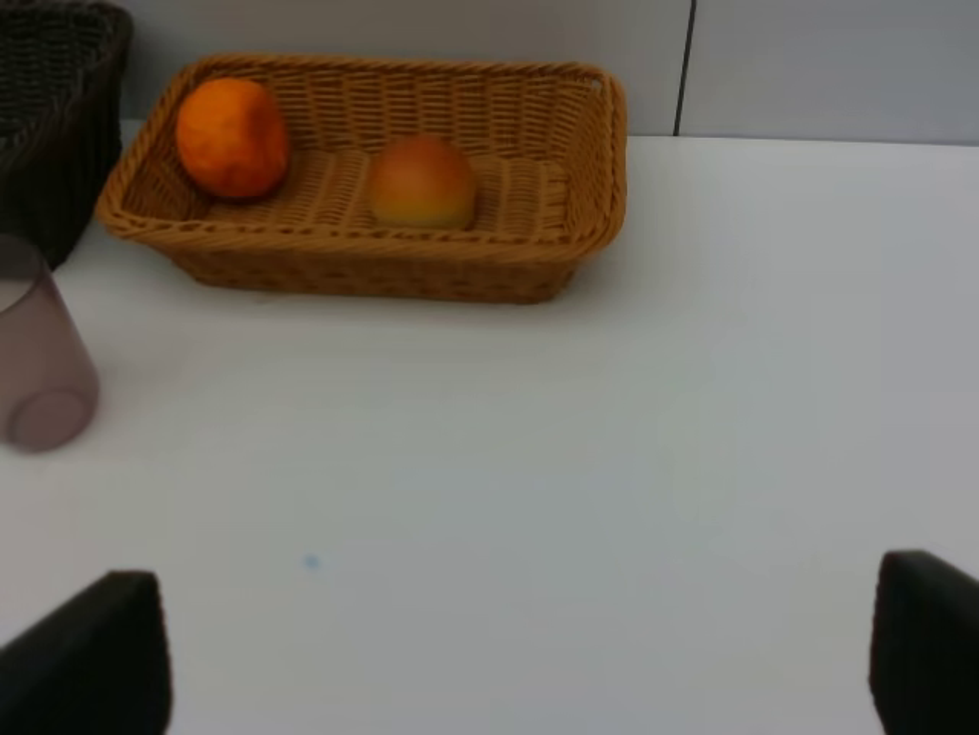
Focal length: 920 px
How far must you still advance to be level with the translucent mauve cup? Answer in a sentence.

Counting only the direction the gripper points, the translucent mauve cup is ahead of the jaw tips by 0.324 m.

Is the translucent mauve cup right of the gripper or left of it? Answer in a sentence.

For alignment with the translucent mauve cup, the direction of travel is left.

